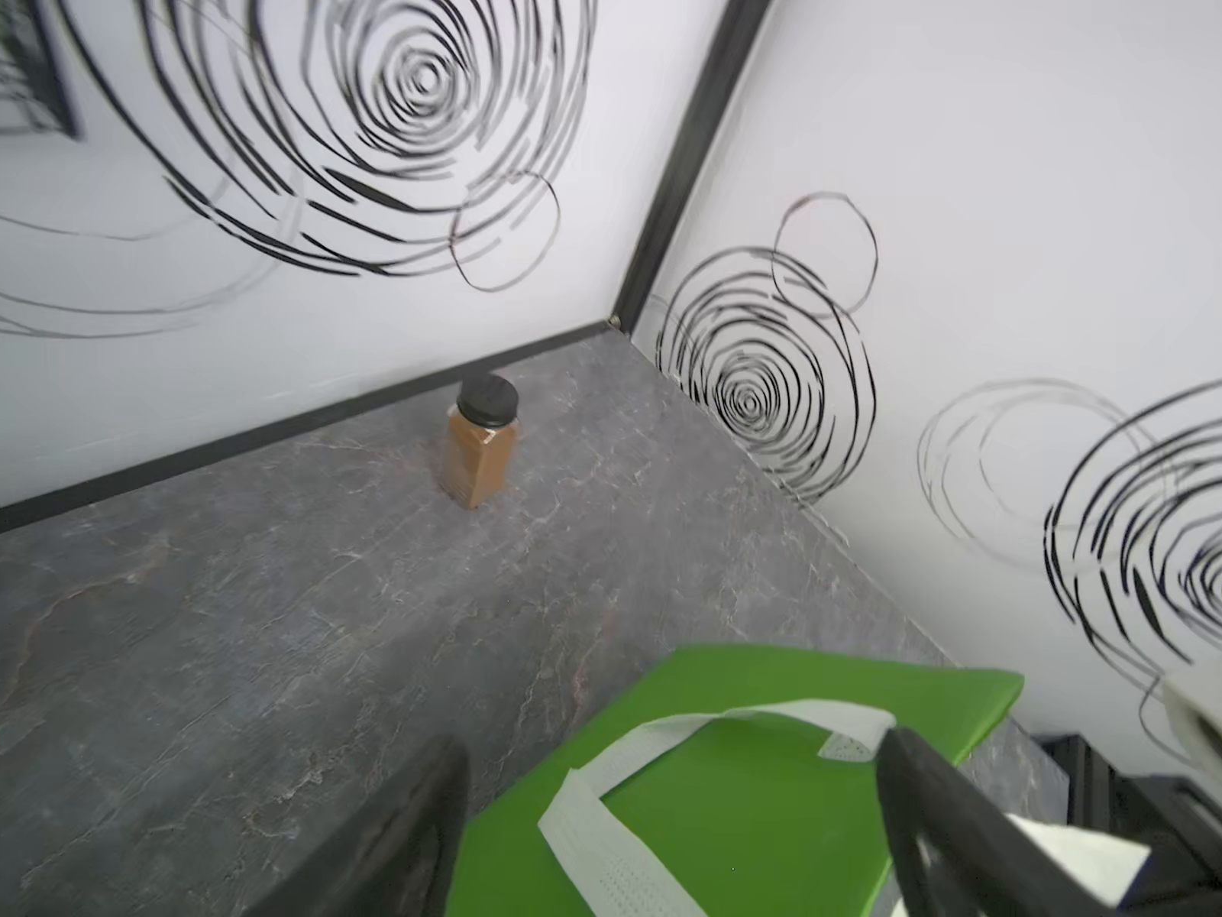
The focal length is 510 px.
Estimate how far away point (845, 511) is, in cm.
64.9
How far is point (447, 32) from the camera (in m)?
0.346
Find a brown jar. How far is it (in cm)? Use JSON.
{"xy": [480, 425], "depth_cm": 37.7}
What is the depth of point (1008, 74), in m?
0.421
